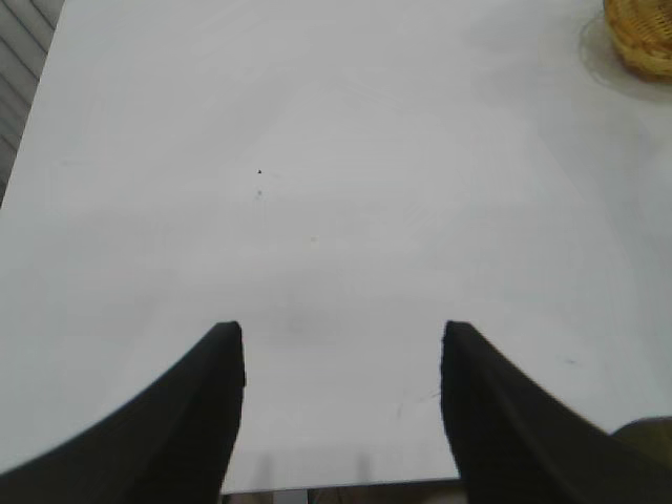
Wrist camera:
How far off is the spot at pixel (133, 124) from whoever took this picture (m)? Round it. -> ~0.43m
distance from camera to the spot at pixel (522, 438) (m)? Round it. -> ~0.08m
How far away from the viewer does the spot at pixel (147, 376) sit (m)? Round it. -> ~0.33m
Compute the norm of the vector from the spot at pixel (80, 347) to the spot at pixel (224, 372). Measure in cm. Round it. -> ~28cm
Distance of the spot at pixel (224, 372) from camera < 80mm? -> no
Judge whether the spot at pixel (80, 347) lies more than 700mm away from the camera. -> no
